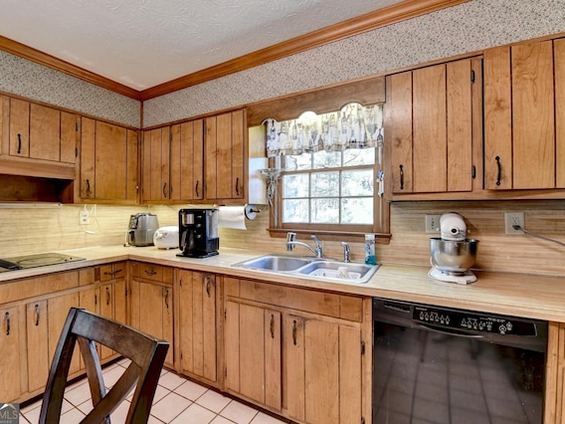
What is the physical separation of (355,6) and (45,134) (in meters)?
2.37

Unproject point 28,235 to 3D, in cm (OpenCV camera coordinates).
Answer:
(-207, 19, 230)

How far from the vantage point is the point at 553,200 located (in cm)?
162

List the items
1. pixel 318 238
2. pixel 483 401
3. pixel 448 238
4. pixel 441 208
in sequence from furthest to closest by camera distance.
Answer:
pixel 318 238, pixel 441 208, pixel 448 238, pixel 483 401

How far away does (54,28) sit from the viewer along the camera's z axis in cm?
189

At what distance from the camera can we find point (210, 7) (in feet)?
5.68

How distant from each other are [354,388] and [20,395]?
2030 millimetres

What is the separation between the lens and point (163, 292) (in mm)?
2175

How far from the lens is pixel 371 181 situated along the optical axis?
2128 millimetres

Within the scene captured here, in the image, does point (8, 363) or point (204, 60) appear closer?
point (8, 363)

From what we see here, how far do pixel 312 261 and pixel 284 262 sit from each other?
23 centimetres

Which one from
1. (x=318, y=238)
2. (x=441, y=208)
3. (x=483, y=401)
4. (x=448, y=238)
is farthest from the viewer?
(x=318, y=238)

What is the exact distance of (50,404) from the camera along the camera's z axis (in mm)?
832

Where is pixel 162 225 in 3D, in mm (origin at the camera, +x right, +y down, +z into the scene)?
(-1286, 144, 3080)

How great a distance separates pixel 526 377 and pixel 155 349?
141 centimetres

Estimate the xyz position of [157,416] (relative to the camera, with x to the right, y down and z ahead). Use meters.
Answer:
(-0.76, 1.25, 1.76)

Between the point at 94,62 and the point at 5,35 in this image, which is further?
the point at 94,62

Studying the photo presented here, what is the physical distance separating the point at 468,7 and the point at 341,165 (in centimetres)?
113

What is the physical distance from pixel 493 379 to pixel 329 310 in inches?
28.5

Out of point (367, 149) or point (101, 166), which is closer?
point (367, 149)

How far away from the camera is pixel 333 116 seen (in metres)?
2.03

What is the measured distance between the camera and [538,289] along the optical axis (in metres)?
1.39

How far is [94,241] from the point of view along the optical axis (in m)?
2.78
